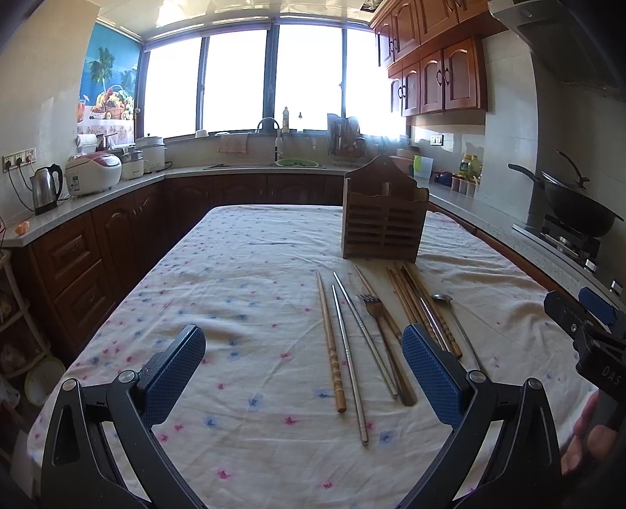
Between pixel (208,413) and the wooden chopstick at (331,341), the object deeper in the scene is the wooden chopstick at (331,341).
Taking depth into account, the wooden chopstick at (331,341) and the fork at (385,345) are 5.9 centimetres apart.
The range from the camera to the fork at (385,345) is 23.2 centimetres.
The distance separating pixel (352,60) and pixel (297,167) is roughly 139.2 centimetres.
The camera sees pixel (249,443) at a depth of 13.5 centimetres.
